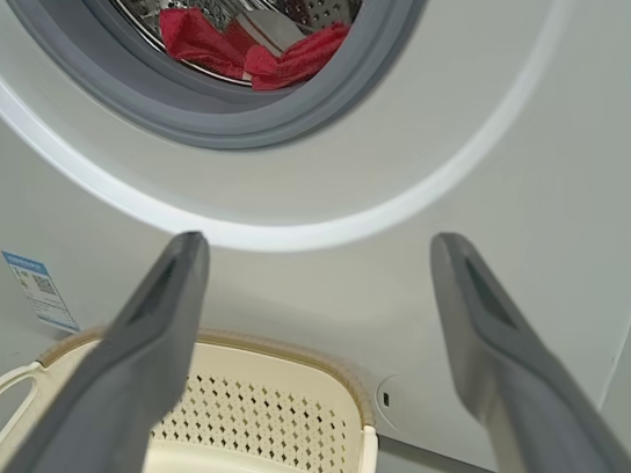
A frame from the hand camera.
Camera distance of point 428,42?
I'd say 308 millimeters.

For this image, is point 215,388 less than 200 millimeters away from the camera?
No.

How far does the camera sit from point 20,225?
Depth: 536 millimeters.

For this image, determine the depth of point 278,173.
Approximately 400 millimeters.

Can you tell how far point 269,84 is from the camera?
About 434 millimeters from the camera.

Work out how far point 215,388 is from point 269,84.
Around 266 millimeters, point to point.

